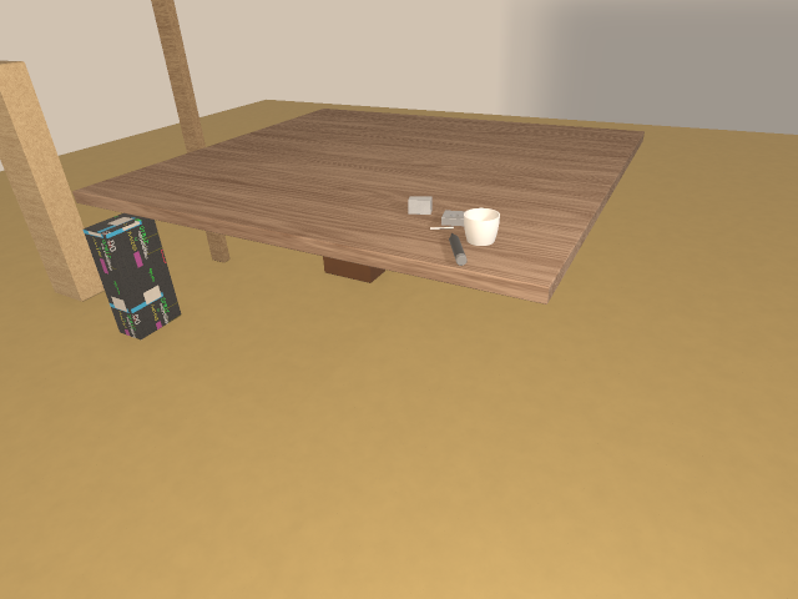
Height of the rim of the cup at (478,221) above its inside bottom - 3.8 cm
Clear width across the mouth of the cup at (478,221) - 5.6 cm
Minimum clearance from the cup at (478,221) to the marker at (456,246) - 1.4 cm
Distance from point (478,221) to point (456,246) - 5.6 cm
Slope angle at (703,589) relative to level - 0°
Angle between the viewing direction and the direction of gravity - 60°
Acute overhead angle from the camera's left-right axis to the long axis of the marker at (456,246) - 87°
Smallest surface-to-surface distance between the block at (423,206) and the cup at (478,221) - 12.0 cm
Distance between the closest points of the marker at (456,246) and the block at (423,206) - 11.6 cm
